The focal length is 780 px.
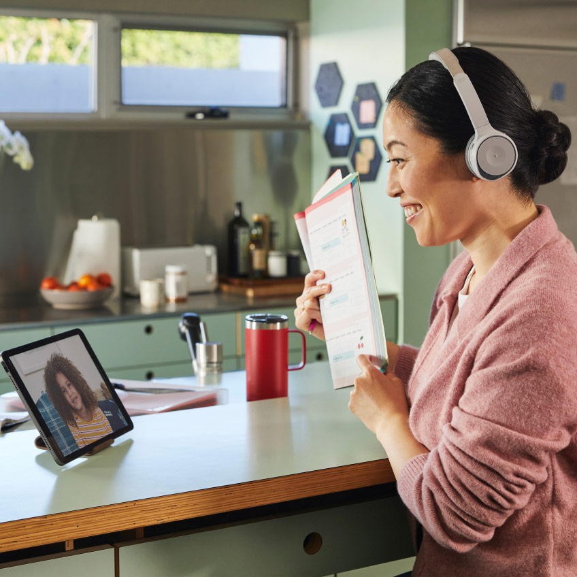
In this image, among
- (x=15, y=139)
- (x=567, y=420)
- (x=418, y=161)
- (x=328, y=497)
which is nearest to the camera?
(x=567, y=420)

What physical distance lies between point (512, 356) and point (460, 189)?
0.31 m

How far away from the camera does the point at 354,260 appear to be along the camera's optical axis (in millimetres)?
1427

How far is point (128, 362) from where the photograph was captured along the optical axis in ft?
10.3

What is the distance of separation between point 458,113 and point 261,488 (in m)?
0.66

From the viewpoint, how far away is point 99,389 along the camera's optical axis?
145 cm

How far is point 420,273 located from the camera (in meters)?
3.59

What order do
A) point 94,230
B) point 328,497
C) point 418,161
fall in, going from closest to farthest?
1. point 418,161
2. point 328,497
3. point 94,230

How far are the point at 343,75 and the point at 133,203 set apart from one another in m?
1.20

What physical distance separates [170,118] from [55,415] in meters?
2.74

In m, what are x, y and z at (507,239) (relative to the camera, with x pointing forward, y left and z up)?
(1.27, -0.36, 0.08)

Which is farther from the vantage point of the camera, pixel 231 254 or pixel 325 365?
pixel 231 254

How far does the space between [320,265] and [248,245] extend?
2355mm

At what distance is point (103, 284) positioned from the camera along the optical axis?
3379 mm

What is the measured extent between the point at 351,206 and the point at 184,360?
201 cm

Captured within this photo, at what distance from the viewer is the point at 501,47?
11.3 feet

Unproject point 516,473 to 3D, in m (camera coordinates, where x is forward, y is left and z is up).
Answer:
(1.06, -0.31, -0.25)

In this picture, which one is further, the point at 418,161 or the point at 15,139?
the point at 15,139

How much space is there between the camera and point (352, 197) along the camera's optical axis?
1372 millimetres

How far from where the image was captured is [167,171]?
3.85 m

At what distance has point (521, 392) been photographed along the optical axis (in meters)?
1.06

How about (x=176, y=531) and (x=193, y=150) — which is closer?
(x=176, y=531)

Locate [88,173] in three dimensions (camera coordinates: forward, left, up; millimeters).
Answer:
(3682, 942, 542)
